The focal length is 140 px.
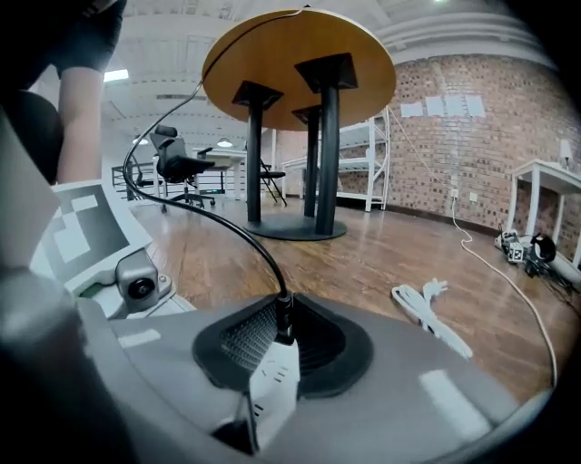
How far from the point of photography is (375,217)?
103.3 cm

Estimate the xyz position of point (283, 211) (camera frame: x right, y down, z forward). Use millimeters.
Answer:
(-57, -132, 1039)

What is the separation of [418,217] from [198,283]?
73.07 inches

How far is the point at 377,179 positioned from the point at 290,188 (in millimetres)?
1962

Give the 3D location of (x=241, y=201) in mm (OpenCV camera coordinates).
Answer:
(-701, -380, 1831)

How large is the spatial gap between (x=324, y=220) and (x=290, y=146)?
9.751 feet

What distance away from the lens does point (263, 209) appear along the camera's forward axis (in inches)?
43.74

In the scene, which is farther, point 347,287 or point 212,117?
point 212,117

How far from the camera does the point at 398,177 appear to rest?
53.24 inches

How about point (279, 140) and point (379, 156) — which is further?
point (279, 140)

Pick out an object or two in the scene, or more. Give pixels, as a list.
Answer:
- round table (299, 64)

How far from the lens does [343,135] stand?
1.446 m

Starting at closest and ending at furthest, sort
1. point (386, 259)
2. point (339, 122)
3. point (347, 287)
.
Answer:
point (347, 287)
point (386, 259)
point (339, 122)

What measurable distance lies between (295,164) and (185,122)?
423.9 centimetres

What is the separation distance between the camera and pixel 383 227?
2.329ft

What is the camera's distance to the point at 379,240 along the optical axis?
1.603 feet

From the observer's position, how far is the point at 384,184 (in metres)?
1.493

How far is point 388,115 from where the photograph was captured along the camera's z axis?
1.217m
